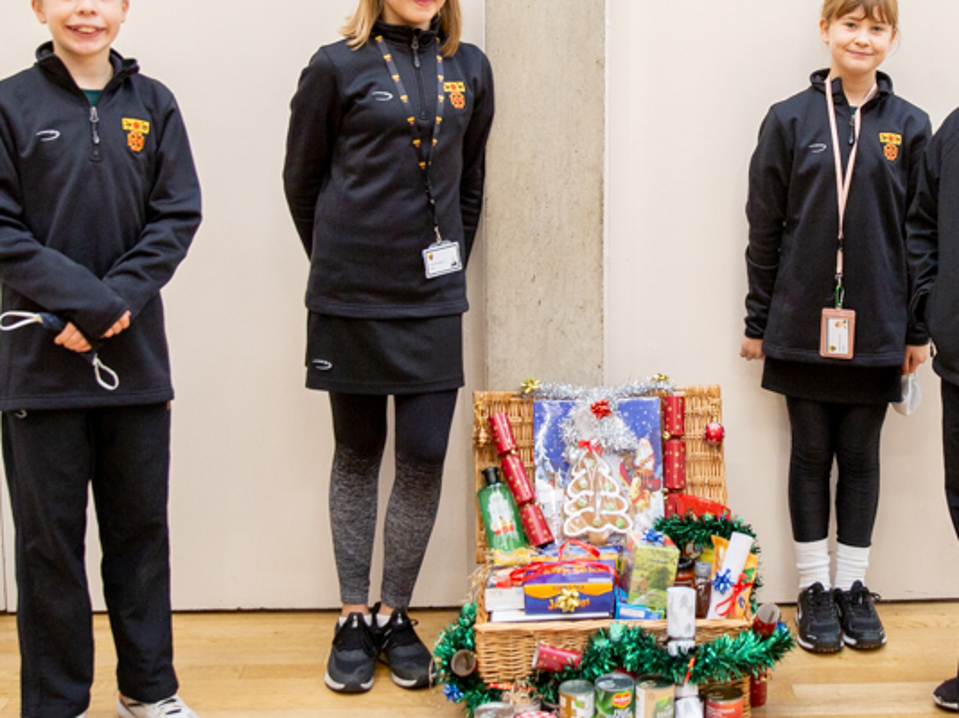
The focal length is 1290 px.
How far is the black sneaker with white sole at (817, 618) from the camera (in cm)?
306.1
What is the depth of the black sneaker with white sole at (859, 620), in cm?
308.2
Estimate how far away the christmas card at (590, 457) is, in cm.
293.4
